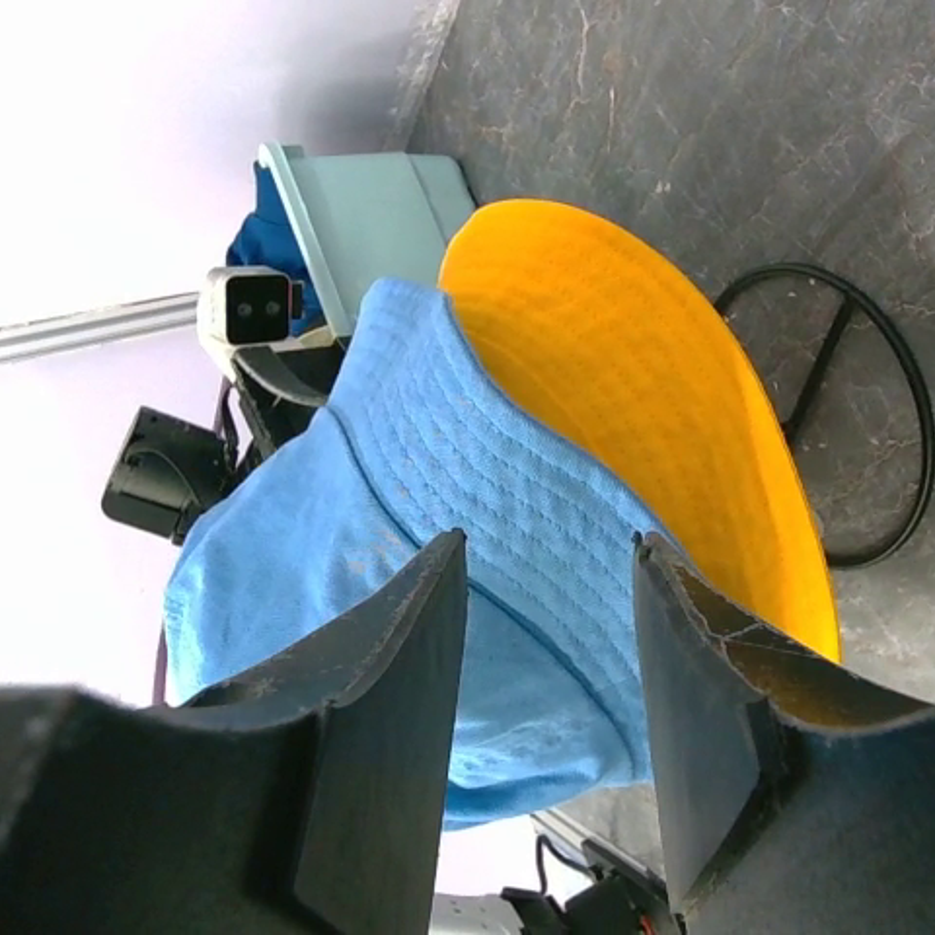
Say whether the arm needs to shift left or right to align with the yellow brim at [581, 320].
Right.
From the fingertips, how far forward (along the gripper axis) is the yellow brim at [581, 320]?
10.8 centimeters.
